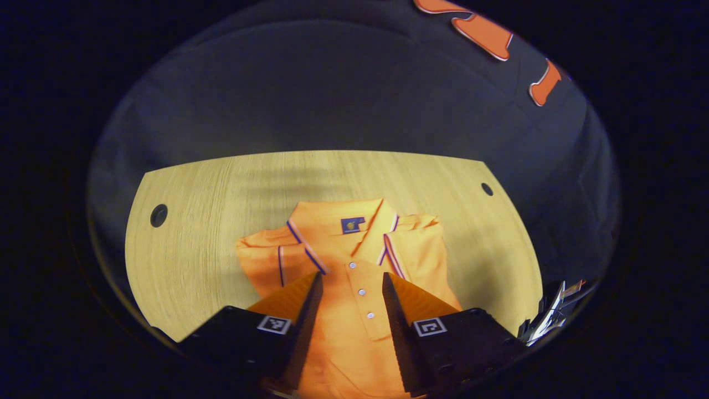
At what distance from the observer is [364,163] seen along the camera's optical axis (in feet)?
1.243

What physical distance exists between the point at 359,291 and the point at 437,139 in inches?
16.85

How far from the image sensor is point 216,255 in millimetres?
200

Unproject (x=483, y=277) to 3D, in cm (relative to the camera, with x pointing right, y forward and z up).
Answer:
(27.1, 26.8, -17.3)

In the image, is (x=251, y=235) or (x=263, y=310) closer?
(x=263, y=310)

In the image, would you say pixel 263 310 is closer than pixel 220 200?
Yes

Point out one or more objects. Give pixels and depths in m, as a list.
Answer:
- shirt (355, 266): 0.242 m
- light wood-grain table (232, 188): 0.276 m

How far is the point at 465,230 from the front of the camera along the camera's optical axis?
0.327 m

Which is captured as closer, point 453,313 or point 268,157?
point 453,313

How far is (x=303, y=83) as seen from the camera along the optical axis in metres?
0.207

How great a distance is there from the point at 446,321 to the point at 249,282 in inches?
9.51

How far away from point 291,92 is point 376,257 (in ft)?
1.060

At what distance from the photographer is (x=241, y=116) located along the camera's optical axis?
224mm

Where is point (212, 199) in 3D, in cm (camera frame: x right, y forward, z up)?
(-26.3, 25.0, 1.1)

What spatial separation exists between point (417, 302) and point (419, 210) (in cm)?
25.7

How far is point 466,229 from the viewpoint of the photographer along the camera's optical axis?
33.1cm

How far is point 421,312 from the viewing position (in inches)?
3.29

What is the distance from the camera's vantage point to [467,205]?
381mm
